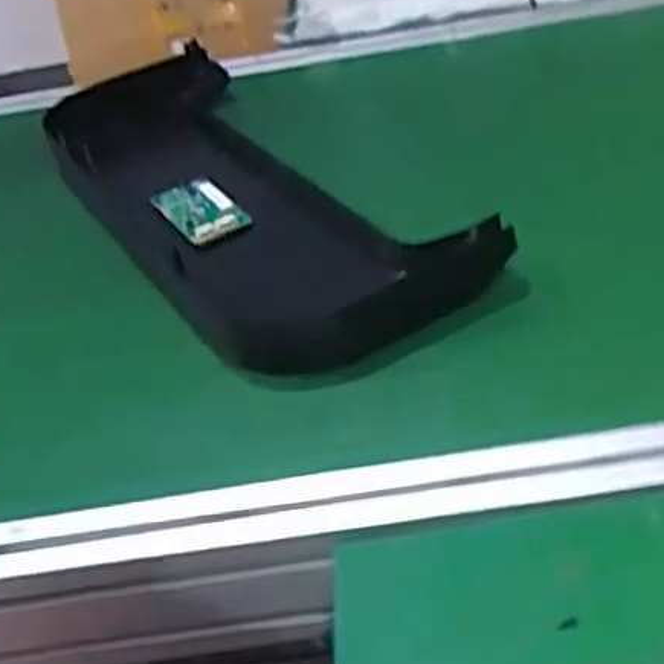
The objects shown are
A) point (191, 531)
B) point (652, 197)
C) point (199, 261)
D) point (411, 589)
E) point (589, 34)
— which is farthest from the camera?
point (652, 197)

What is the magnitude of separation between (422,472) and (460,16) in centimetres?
67.3

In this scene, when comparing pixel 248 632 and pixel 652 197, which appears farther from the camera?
pixel 652 197

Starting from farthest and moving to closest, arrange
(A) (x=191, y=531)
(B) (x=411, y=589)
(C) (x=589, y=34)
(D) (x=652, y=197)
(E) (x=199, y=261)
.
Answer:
(D) (x=652, y=197), (C) (x=589, y=34), (E) (x=199, y=261), (A) (x=191, y=531), (B) (x=411, y=589)

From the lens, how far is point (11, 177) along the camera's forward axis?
3.419ft

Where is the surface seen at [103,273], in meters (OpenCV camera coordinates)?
(-0.240, -0.061, 1.057)

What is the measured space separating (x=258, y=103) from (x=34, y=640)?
691 mm

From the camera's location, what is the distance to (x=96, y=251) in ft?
3.419

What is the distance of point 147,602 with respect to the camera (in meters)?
0.526

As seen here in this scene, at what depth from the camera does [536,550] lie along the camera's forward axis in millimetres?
458

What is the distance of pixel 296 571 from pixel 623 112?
758 mm

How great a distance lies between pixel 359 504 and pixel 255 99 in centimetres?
67.7

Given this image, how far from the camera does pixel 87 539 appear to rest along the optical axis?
0.522 metres

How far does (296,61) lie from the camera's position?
3.521 ft

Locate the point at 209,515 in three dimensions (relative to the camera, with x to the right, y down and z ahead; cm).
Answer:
(-6.3, 9.5, 52.4)

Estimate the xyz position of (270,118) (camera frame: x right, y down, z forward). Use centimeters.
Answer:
(-6.7, -23.7, 110.4)

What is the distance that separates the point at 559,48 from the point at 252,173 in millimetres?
401

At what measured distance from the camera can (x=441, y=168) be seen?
3.780 ft

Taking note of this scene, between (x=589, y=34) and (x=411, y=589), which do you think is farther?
(x=589, y=34)

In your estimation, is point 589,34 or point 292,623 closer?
point 292,623

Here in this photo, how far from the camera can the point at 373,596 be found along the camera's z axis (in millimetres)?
465

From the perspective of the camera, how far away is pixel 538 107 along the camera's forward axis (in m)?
1.067

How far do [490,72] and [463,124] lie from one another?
0.225 ft
